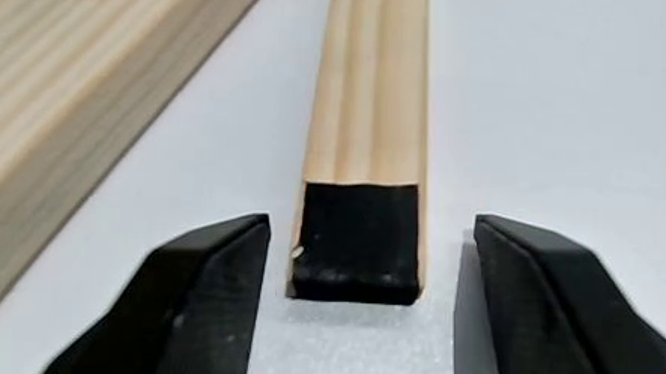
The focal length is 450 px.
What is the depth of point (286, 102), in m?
0.129
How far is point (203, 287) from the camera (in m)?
0.069
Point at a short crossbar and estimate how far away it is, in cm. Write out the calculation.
Location: (370, 68)
Edge pixels: (317, 80), (427, 90)
Size in pixels = sqrt((427 - 317)^2 + (90 - 80)^2) = 110 px
Physical size: about 2.8 cm
Distance = focal length * physical size / size in pixels = 450 * 2.8 / 110 = 11.5 cm
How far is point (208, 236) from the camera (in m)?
0.081
